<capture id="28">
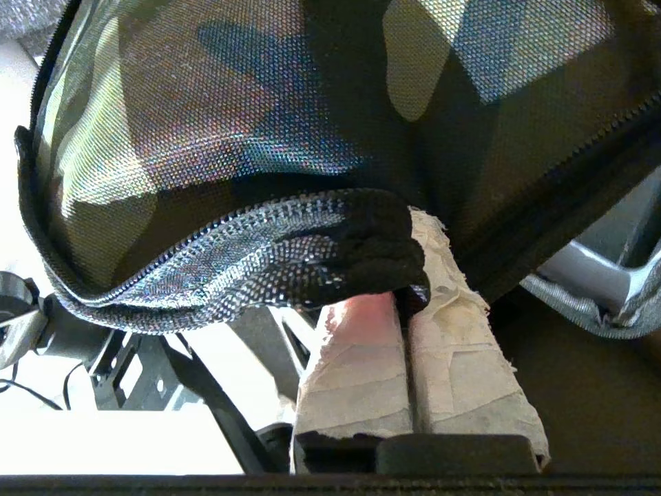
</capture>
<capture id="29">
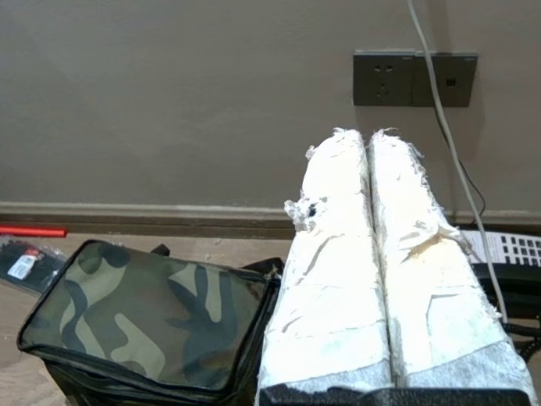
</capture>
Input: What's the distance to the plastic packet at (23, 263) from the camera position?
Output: 1026 mm
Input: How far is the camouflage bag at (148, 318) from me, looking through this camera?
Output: 705 mm
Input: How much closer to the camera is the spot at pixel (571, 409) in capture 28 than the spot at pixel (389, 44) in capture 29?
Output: 291 mm
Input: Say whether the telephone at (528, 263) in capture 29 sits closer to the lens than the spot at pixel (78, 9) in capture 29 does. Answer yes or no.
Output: No
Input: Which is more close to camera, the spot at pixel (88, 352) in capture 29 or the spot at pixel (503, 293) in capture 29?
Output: The spot at pixel (88, 352) in capture 29
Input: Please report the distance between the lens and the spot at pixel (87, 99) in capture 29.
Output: 836 mm
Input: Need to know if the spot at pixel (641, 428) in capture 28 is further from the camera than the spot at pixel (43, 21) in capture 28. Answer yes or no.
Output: No
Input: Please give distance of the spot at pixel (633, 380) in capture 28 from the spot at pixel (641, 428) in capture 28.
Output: 45 mm
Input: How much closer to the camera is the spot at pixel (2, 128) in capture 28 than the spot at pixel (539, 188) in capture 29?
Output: 268 mm
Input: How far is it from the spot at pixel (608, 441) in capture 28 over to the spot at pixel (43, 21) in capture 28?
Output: 736 mm
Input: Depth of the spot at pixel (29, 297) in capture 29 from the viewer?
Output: 981 mm
